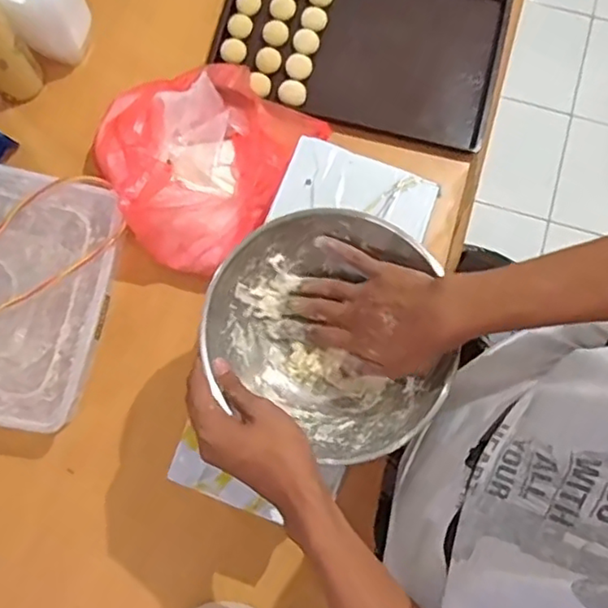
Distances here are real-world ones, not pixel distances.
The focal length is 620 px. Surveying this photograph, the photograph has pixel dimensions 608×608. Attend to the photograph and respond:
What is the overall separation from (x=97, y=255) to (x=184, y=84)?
231 millimetres

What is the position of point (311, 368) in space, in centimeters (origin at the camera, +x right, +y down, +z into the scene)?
(0.7, 6.2, 59.5)

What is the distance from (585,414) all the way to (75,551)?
59.4 cm

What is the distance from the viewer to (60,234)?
0.714 metres

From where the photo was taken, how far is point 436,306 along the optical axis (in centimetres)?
48.2

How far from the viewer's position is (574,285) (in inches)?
16.64

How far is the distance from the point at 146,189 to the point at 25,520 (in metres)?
0.407

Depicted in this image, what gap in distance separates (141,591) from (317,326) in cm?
37.6

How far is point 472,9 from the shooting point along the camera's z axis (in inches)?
33.75

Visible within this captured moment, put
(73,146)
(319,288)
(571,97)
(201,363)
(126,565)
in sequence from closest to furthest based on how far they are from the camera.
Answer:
1. (201,363)
2. (319,288)
3. (126,565)
4. (73,146)
5. (571,97)

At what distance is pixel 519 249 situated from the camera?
1.600 m

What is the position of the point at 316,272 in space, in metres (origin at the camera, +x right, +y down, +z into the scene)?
(0.012, -0.031, 0.616)

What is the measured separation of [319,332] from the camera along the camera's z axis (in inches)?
22.94

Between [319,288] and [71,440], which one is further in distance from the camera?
[71,440]

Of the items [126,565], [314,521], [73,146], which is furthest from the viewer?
[73,146]

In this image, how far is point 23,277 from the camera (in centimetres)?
70.4

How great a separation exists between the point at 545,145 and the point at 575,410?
1485 millimetres

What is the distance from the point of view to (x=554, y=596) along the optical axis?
29.7 cm

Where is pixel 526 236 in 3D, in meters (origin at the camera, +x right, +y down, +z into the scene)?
(0.568, -0.173, 1.592)

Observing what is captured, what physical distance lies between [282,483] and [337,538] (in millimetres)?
56

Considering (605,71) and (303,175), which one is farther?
(605,71)

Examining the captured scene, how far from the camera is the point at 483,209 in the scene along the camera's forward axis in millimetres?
1587

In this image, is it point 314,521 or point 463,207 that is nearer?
point 314,521
